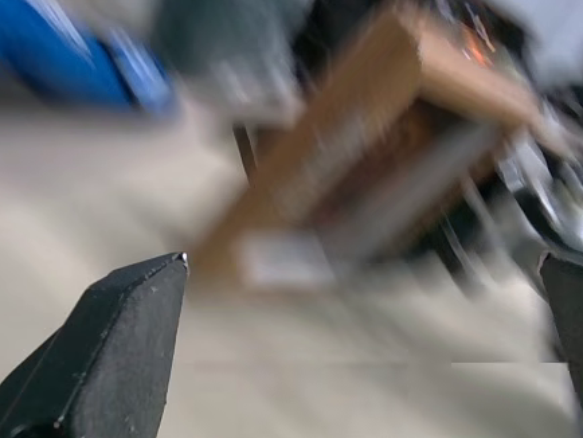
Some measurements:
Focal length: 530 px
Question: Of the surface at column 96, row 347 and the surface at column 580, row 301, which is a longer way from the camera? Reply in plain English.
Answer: The surface at column 580, row 301 is the farther one.

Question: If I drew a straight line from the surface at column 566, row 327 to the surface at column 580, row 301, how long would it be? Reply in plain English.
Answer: It comes to 0.7cm.

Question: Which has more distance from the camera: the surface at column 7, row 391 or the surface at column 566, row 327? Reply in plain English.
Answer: That would be the surface at column 566, row 327.

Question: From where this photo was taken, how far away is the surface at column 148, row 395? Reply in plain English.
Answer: Maybe 8.2cm.

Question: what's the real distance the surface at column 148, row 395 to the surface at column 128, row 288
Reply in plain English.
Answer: It comes to 1.8cm.

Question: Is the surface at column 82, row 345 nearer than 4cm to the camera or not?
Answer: No

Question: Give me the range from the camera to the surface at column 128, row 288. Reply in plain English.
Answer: About 7.9cm.

